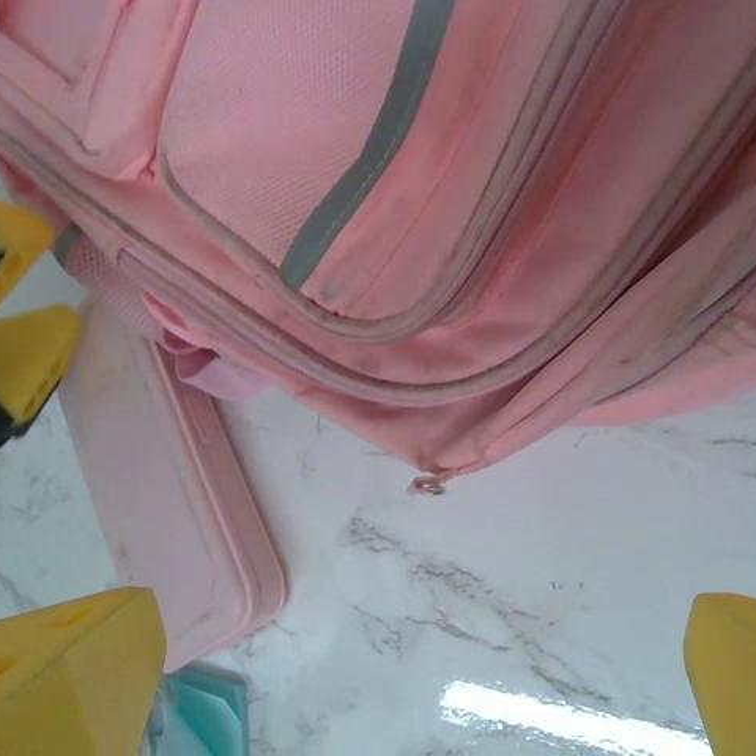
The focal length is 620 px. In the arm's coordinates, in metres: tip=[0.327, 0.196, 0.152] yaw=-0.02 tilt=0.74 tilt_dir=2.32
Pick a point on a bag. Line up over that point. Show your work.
Bag: pixel (481, 224)
Spot straight below the gripper: (646, 507)
Error right in the image ~ -0.021 m
Error up in the image ~ 0.080 m
Image right, in the arm's axes = (cos(yaw), sin(yaw)) = (cos(-0.02), sin(-0.02)) = (1.000, -0.020)
Image up, in the arm's axes = (-sin(yaw), cos(yaw)) = (0.020, 1.000)
Move = error right * image right + error up * image up = -0.021 * (1.000, -0.020) + 0.080 * (0.020, 1.000) = (-0.019, 0.080) m
Goal = tip + move = (0.327, 0.196) + (-0.019, 0.080) = (0.308, 0.276) m
Distance to move = sqrt((-0.019)**2 + 0.080**2) = 0.082 m
Already lined up (within 0.02 m)? 0.082 >= 0.02, so no
